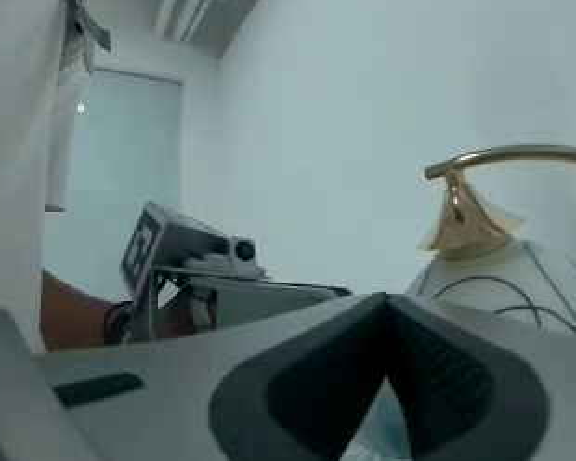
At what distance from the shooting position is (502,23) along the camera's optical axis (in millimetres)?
398

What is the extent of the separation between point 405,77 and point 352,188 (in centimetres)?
41.1

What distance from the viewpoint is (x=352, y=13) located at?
2.786 ft

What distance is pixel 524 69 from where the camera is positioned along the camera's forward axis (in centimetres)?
38.7

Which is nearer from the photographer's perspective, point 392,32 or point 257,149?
point 392,32

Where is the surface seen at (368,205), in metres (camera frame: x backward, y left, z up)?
(-0.871, -0.251, 0.074)

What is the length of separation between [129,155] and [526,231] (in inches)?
98.89

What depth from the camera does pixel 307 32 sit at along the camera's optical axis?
1.119 m

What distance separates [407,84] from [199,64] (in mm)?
2309

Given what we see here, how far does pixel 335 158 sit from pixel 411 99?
379mm

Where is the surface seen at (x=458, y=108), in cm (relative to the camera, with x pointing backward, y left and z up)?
(-55.4, -40.7, 29.1)

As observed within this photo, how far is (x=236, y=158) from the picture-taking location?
1885 mm

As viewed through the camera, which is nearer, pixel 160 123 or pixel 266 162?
pixel 266 162

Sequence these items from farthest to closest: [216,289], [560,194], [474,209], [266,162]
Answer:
[266,162] > [560,194] > [216,289] > [474,209]

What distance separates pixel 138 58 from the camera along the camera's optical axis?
7.018ft

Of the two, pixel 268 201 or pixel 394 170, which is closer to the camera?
pixel 394 170

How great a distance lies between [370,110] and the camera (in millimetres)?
821

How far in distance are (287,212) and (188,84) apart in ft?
5.750

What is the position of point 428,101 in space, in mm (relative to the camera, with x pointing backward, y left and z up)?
(-627, -363, 340)

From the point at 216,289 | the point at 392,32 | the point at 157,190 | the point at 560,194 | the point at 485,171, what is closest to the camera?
the point at 216,289

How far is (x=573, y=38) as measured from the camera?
10.79 inches

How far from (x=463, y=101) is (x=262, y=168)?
1.146 m

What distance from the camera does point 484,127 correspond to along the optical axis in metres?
0.503
